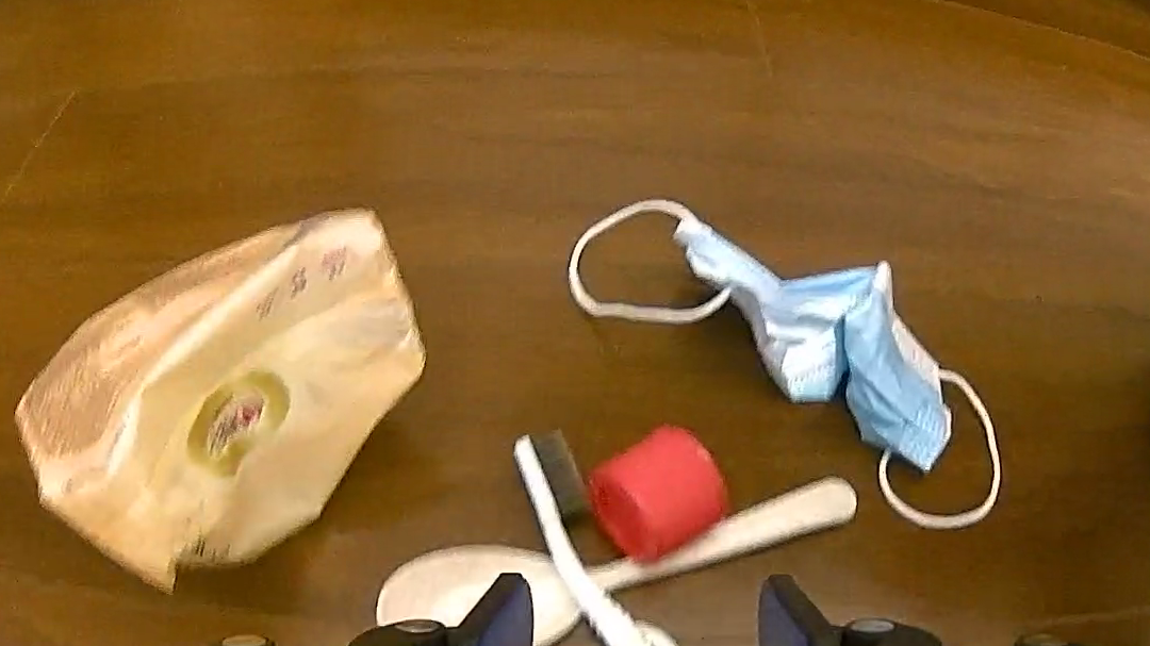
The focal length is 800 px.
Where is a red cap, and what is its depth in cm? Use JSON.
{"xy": [660, 493], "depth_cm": 22.3}
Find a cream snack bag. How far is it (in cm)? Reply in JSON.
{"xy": [199, 420], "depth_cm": 18.6}
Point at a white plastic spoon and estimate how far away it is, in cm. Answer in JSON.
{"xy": [436, 584], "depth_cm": 22.4}
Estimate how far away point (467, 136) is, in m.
0.347
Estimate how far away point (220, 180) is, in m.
0.320
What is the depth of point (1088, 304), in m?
0.334
